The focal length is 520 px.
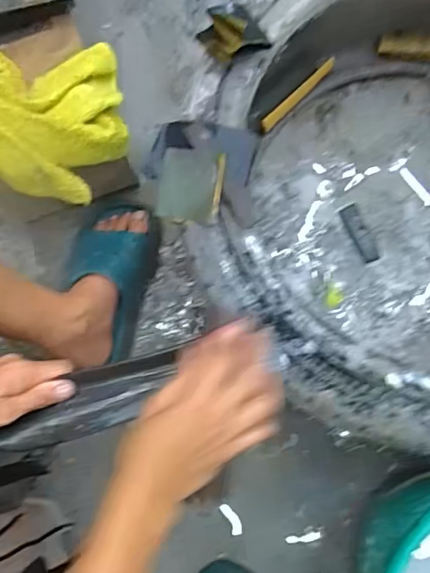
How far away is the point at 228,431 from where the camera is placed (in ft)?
1.348

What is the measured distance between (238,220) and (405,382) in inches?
8.69

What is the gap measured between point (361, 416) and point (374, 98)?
0.504 m

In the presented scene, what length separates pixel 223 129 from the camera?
1.735 ft

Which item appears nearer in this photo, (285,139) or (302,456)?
(302,456)

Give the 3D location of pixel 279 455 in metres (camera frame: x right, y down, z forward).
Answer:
(0.085, 0.220, 0.669)

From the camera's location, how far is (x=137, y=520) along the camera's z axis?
378 mm

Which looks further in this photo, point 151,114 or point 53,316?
point 151,114

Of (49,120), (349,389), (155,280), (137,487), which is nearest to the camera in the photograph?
(137,487)

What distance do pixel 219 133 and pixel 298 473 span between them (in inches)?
17.13

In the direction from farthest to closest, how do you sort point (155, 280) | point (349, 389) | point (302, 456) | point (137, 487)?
point (155, 280)
point (302, 456)
point (349, 389)
point (137, 487)

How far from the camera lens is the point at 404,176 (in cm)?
72.8

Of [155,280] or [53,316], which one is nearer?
[53,316]

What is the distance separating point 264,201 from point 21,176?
33.5 cm

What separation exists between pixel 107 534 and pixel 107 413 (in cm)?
11.2

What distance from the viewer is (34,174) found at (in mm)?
579

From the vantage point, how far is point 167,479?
392 mm

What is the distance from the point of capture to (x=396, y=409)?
45.8 cm

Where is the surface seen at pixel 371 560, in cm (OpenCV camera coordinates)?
(15.6, 27.3, 50.8)

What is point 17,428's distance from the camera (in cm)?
45.0

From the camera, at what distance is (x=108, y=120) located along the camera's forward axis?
1.895 feet

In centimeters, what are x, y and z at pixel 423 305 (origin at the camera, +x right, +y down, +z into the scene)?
(28.8, 2.7, 69.8)

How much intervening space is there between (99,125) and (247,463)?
0.452 metres
